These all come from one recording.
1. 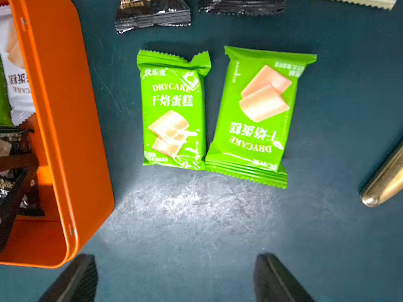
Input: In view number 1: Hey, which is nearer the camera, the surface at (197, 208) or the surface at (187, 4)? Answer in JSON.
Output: {"value": "surface at (187, 4)"}
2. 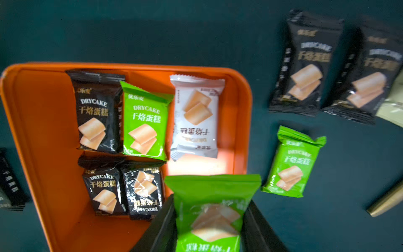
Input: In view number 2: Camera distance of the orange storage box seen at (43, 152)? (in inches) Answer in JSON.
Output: {"value_in": 5.1}
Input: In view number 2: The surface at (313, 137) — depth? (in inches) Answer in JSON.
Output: {"value_in": 6.7}
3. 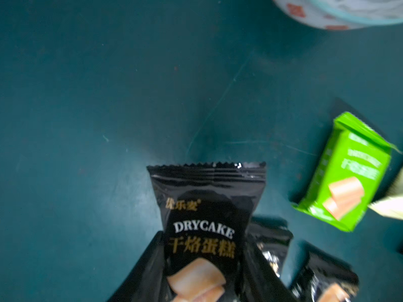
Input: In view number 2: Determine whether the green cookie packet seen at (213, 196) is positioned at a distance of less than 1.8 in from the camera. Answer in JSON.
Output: {"value": false}
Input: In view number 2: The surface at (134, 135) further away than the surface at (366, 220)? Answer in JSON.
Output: {"value": false}
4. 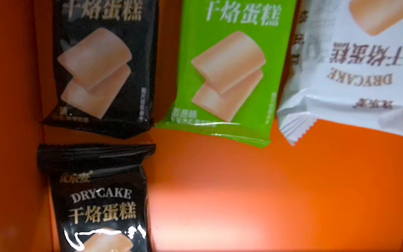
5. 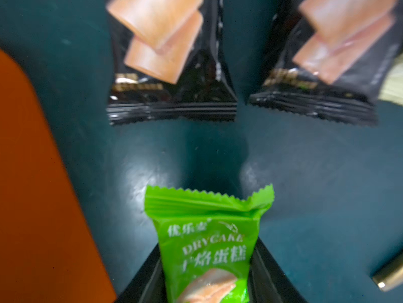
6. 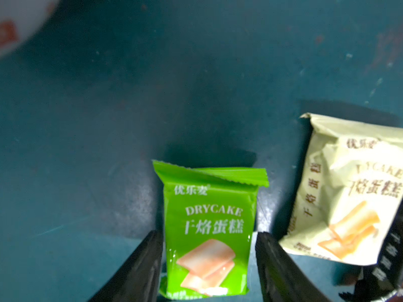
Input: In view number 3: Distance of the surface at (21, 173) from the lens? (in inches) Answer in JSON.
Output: {"value_in": 5.4}
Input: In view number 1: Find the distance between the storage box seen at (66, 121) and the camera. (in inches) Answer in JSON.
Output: {"value_in": 6.6}
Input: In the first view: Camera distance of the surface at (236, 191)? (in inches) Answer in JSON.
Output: {"value_in": 8.2}
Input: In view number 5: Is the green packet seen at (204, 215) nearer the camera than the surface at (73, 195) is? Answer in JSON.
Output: {"value": true}
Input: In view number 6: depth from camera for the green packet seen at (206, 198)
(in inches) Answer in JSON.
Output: {"value_in": 3.1}
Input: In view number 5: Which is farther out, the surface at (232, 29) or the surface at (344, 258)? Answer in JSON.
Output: {"value": "surface at (344, 258)"}
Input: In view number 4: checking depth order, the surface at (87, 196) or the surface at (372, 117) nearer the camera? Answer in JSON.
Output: {"value": "surface at (87, 196)"}
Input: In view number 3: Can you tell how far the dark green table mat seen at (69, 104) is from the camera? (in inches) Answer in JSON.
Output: {"value_in": 5.0}
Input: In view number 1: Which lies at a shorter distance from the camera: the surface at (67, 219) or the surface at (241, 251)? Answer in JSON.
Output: {"value": "surface at (67, 219)"}
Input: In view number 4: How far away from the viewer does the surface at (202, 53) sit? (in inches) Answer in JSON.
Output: {"value_in": 4.4}
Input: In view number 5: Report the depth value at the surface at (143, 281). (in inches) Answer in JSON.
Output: {"value_in": 2.5}
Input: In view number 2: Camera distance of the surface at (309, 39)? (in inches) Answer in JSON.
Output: {"value_in": 5.1}
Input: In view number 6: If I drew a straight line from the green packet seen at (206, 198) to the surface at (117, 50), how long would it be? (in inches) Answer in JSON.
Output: {"value_in": 2.8}
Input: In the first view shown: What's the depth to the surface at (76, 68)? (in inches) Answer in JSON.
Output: {"value_in": 7.1}
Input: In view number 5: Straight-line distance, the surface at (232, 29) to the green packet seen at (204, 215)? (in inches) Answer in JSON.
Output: {"value_in": 2.8}
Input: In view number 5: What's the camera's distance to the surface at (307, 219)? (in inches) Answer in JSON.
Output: {"value_in": 4.1}
